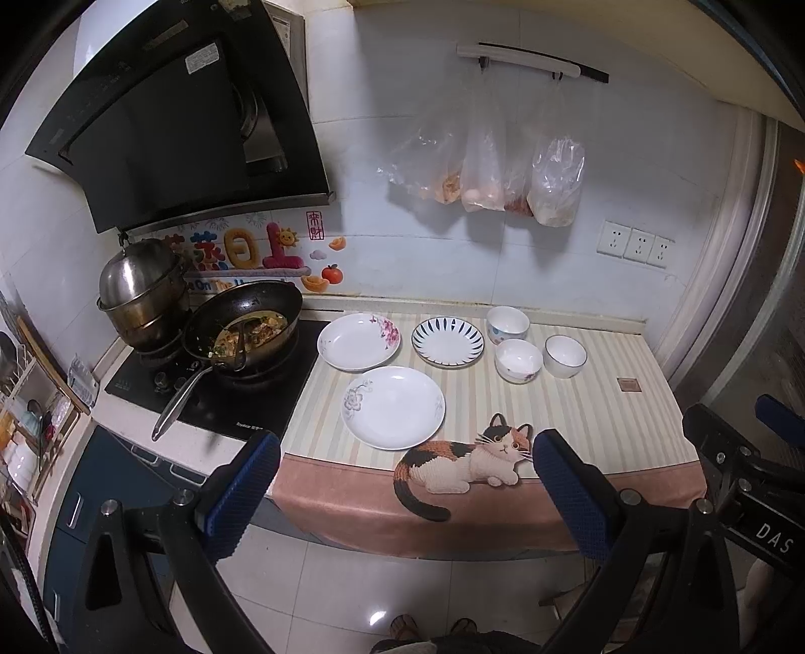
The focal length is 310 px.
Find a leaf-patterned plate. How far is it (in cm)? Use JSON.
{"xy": [446, 341], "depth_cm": 84.7}
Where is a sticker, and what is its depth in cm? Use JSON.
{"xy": [630, 385], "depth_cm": 72.3}
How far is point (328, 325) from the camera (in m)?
0.840
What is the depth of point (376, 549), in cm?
60.4
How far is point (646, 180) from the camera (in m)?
0.559
